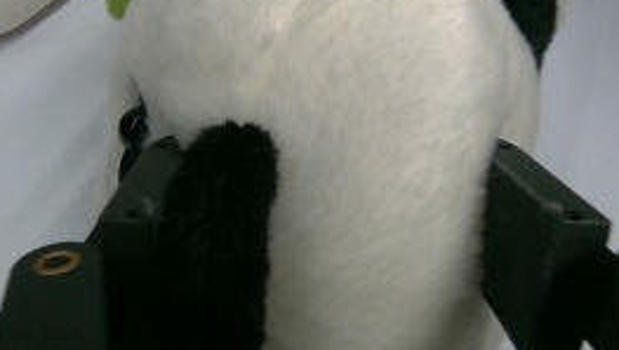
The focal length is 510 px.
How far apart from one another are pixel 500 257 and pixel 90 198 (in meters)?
0.169

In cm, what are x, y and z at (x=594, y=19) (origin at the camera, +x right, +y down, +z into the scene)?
(16.2, -8.9, 29.2)

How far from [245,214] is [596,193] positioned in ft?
0.701

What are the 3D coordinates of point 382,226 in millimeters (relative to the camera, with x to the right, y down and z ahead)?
(11, 8, 82)

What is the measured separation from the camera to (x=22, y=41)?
0.237 metres

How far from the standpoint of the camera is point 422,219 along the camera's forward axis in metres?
0.084

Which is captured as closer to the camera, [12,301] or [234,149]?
[12,301]

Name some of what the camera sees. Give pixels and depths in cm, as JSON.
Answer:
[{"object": "panda", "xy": [337, 88], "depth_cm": 8.2}]

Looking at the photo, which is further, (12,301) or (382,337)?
(382,337)

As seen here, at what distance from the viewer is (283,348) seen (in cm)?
8.7

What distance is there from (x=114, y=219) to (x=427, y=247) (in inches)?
1.91

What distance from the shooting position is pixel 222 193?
76 millimetres

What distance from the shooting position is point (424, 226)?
0.084m

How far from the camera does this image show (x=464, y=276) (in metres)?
0.090

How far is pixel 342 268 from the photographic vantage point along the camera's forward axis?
0.272 ft

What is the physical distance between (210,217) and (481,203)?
47 millimetres

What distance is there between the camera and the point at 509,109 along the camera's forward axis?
0.121 meters

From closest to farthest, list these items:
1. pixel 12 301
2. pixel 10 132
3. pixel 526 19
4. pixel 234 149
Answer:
pixel 12 301 → pixel 234 149 → pixel 526 19 → pixel 10 132
